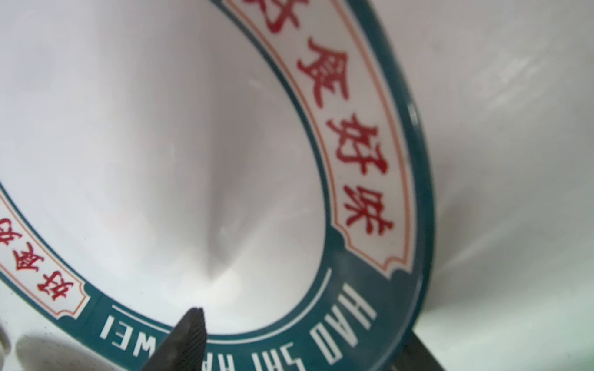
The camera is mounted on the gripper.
How much distance separates the camera from pixel column 535, row 210? Answer: 7.1 centimetres
How much distance separates the camera from pixel column 69, row 241? Answer: 12.4 centimetres
How much distance separates the camera from pixel column 50, row 112? Answer: 9.0 centimetres
How much distance separates the camera from pixel column 42, row 17? Answer: 7.2 centimetres
How much distance separates the camera from pixel column 353, row 196? Answer: 7.5 centimetres
How much distance separates the camera from pixel column 154, row 220? Answer: 10.3 centimetres
